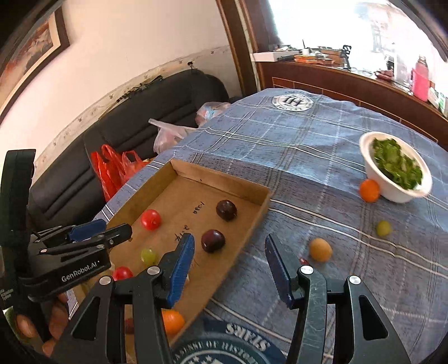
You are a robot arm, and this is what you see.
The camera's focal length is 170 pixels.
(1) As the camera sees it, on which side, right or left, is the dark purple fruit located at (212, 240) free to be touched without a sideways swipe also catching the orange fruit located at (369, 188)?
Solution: left
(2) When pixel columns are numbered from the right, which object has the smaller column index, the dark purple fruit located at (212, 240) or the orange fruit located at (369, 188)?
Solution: the orange fruit
